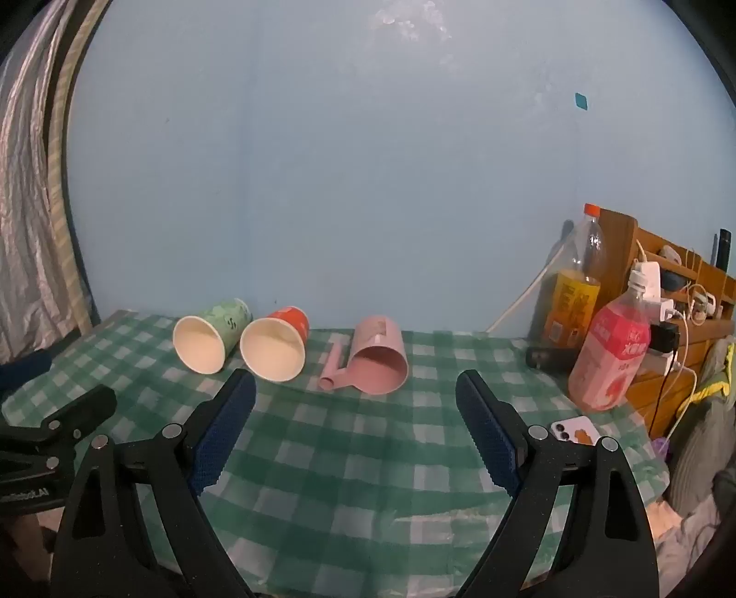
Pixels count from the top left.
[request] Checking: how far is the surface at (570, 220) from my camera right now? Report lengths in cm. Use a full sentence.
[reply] Looking through the camera, the surface at (570, 220) is about 39.1 centimetres away.
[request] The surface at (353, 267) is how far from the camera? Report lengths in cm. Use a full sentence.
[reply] Looking through the camera, the surface at (353, 267) is about 45.1 centimetres away.
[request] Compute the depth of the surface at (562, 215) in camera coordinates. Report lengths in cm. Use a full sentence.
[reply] The camera sees the surface at (562, 215) at a depth of 39.0 centimetres.
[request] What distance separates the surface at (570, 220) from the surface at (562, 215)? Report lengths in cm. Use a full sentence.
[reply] The surface at (562, 215) lies at a distance from the surface at (570, 220) of about 2.1 centimetres.
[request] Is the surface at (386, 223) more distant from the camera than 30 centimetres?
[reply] Yes.
